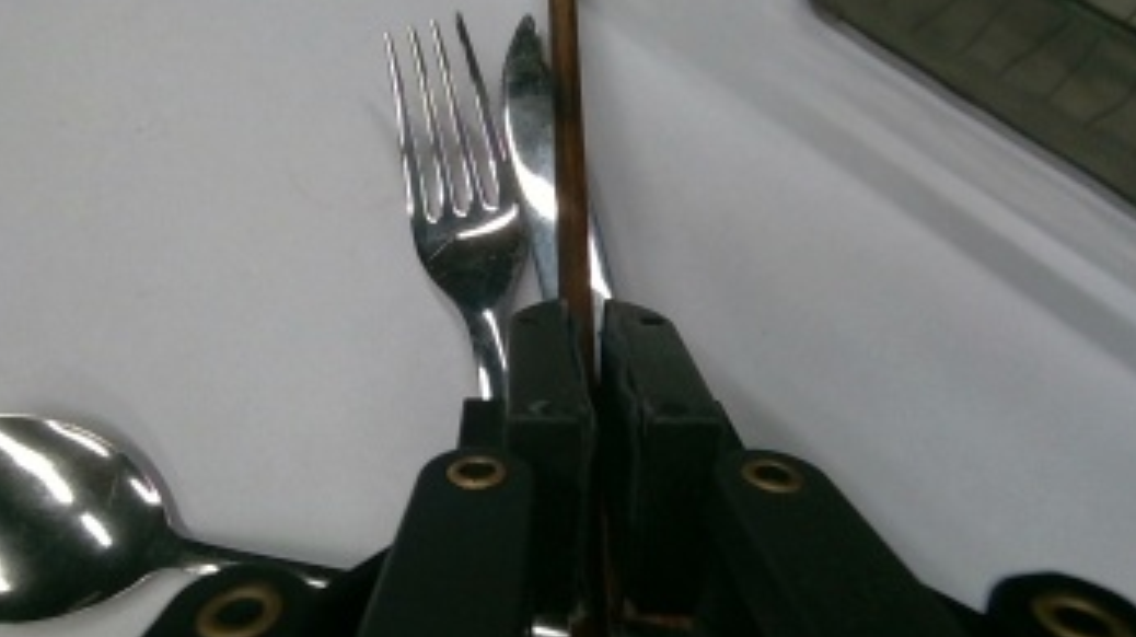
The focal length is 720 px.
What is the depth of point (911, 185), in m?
0.150
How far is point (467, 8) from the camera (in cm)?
18.5
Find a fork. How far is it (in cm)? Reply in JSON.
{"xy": [461, 192], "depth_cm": 15.9}
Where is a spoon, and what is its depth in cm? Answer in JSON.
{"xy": [18, 527], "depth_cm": 12.6}
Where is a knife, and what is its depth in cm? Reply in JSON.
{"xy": [530, 109], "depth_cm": 16.4}
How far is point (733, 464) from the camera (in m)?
0.072
